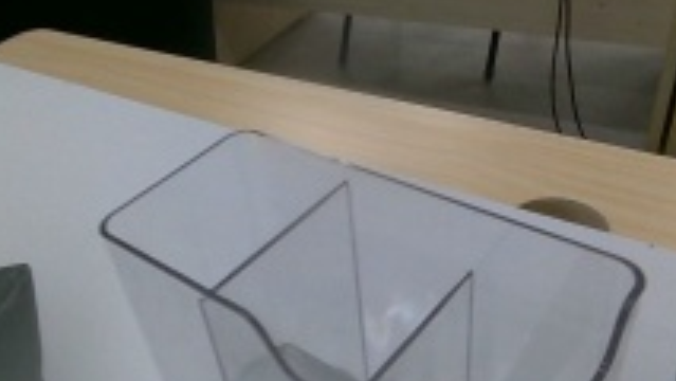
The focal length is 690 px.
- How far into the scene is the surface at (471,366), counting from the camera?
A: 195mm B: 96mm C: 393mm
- A
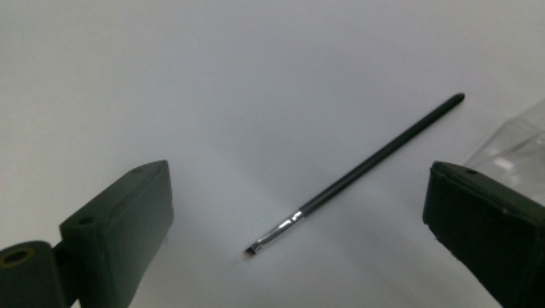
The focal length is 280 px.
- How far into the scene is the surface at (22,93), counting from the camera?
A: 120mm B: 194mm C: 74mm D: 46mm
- B
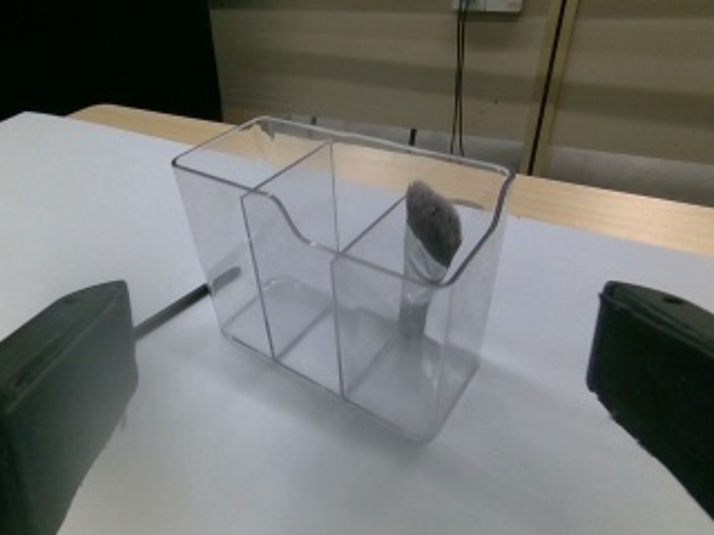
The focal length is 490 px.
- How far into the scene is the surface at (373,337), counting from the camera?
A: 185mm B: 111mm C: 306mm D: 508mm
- A
